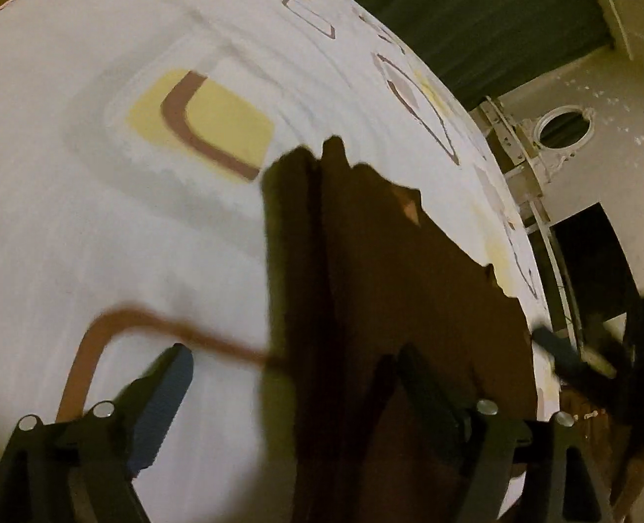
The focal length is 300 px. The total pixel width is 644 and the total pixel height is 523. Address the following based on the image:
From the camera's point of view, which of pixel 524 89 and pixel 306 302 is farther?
pixel 524 89

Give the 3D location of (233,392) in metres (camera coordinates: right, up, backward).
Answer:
(-0.034, -0.051, -0.107)

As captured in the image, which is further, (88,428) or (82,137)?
(82,137)

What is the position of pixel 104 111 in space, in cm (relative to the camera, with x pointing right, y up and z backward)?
(-10.6, 7.6, -10.7)

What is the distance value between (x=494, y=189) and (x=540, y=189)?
1714mm

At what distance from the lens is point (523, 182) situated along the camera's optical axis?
1.930m

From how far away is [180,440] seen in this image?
0.278 ft

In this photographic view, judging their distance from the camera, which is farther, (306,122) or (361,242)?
(306,122)

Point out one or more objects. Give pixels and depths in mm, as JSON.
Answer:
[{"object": "dark brown garment", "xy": [394, 281], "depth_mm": 159}, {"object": "white patterned bed sheet", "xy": [48, 182], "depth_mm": 80}]

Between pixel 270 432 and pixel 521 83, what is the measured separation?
346.0 centimetres

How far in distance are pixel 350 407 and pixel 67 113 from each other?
0.615 feet

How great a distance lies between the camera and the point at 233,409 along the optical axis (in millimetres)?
104

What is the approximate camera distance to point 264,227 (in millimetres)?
150

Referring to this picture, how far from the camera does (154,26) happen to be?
0.149m

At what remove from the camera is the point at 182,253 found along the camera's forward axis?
11.5 centimetres

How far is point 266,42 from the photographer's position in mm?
240

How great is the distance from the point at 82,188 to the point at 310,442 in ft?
0.471

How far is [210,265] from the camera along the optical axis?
12.2 centimetres
